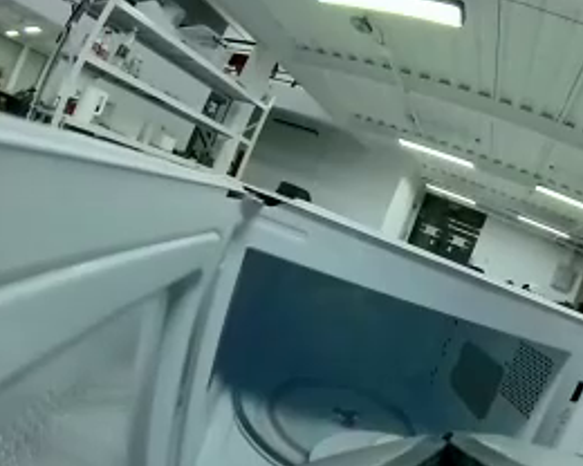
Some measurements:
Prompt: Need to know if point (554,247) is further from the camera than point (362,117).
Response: no

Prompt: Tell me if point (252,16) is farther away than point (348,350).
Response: yes

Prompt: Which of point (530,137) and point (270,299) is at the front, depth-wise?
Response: point (270,299)

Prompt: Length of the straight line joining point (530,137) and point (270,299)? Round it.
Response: approx. 401 centimetres

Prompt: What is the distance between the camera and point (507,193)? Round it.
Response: approx. 373 centimetres

